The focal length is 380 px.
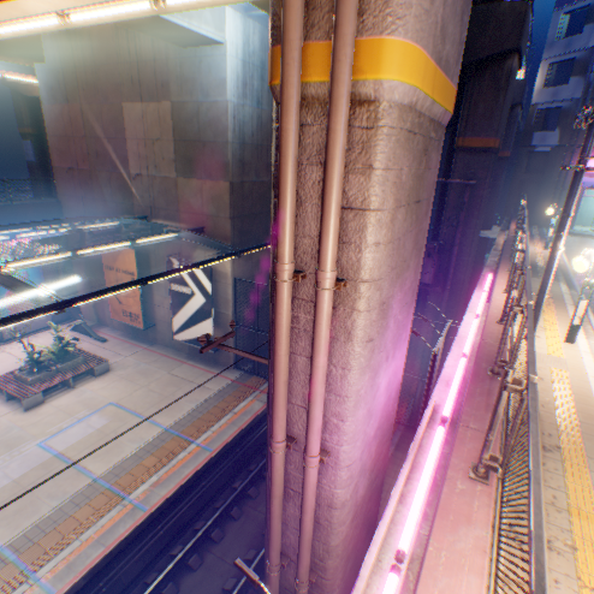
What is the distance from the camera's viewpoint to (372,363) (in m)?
5.07

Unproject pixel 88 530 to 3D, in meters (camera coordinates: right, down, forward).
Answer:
(-5.97, 6.72, 10.66)

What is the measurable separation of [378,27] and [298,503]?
244 inches

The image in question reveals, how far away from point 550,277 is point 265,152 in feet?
43.7

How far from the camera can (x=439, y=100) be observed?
5.01 metres

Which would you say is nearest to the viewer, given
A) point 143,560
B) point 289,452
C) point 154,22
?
point 289,452

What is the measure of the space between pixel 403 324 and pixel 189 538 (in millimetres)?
10488

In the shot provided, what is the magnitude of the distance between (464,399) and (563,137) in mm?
31433

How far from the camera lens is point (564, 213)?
883cm

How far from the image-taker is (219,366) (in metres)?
19.7

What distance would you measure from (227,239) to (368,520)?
12.9m

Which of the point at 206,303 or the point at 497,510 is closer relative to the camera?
the point at 497,510

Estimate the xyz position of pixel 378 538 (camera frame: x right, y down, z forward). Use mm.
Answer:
(850, 2531, 3882)

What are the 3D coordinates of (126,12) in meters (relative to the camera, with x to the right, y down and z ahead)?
(-3.10, -5.16, 7.36)

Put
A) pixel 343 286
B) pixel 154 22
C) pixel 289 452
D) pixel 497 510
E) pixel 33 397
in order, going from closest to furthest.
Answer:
pixel 497 510 → pixel 343 286 → pixel 289 452 → pixel 154 22 → pixel 33 397

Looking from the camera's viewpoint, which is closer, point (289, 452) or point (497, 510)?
point (497, 510)

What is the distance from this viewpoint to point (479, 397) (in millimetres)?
5457

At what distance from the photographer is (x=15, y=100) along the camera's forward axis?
93.8 feet

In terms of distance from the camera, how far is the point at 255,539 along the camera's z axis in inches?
470

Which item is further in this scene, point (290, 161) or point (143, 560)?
point (143, 560)

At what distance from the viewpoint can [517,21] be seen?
1359 cm

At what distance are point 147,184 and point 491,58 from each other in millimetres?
15193

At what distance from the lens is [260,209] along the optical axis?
18.9 m
